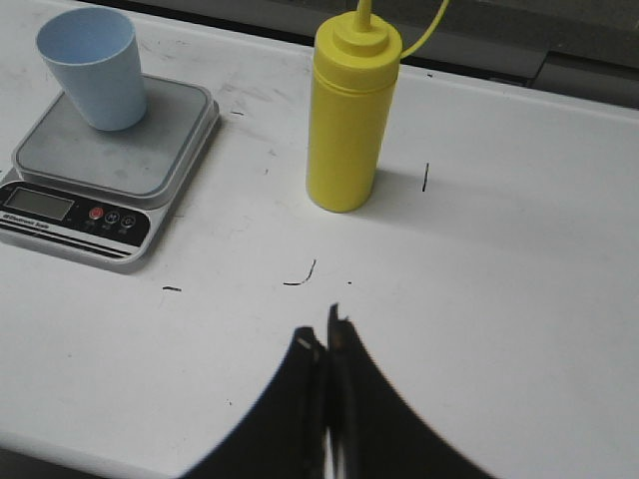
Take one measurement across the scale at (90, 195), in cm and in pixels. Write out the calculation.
Physical size ≈ 14.8 cm
Edges: (30, 131), (178, 199)
Apparent size = √((178 - 30)² + (199 - 131)²) = 163 px
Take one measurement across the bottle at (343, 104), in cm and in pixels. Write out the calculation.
Physical size ≈ 5.8 cm
Edges: (311, 101), (388, 110)
Apparent size = √((388 - 311)² + (110 - 101)²) = 78 px
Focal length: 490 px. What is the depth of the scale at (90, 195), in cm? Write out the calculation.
Distance from the camera = focal length × physical size / apparent size = 490 × 14.8 / 163 = 44.5 cm
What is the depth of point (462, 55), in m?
0.58
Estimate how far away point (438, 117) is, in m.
0.55
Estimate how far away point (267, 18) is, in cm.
59.4
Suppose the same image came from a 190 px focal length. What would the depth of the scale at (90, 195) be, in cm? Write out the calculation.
Distance from the camera = focal length × physical size / apparent size = 190 × 14.8 / 163 = 17.3 cm
